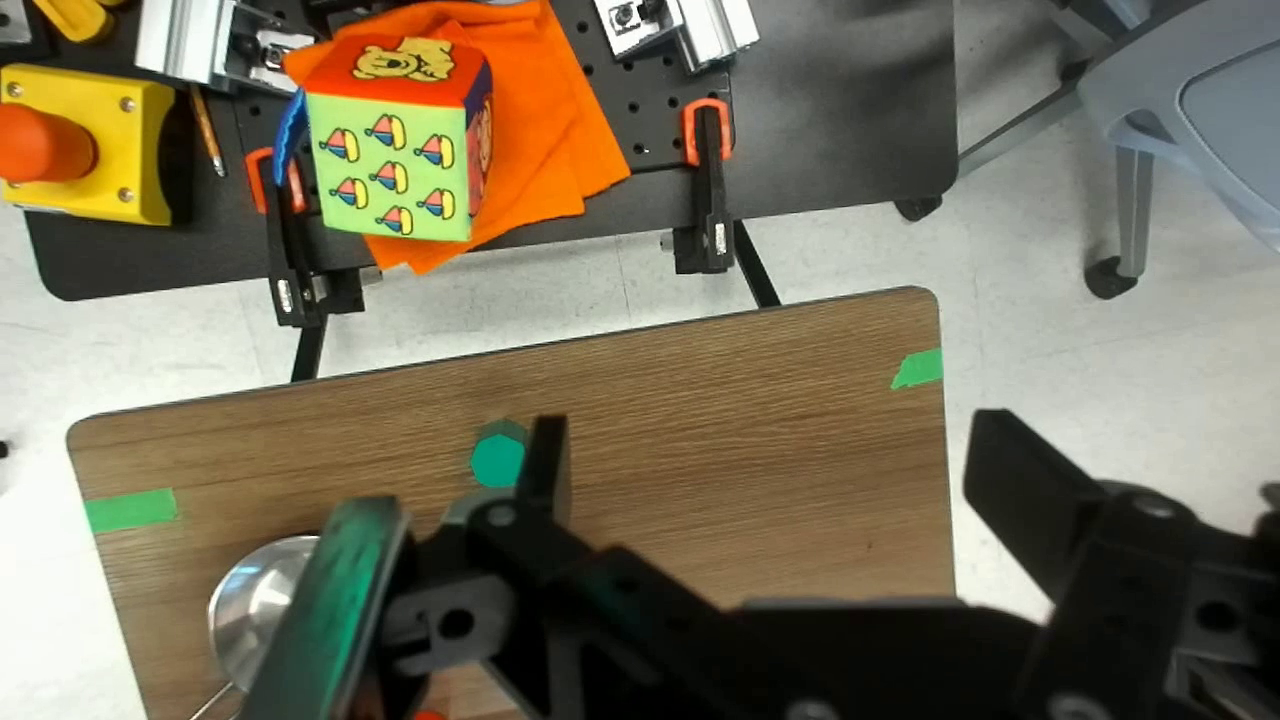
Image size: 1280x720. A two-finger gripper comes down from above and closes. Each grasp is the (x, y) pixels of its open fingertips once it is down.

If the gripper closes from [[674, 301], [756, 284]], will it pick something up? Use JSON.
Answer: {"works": false, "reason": "misses"}

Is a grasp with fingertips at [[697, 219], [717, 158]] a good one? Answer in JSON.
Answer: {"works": false, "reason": "too_narrow"}

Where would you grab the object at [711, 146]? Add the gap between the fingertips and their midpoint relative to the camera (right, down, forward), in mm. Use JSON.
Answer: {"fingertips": [[682, 191], [732, 184]], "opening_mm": 36, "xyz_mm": [44, -123, 516]}

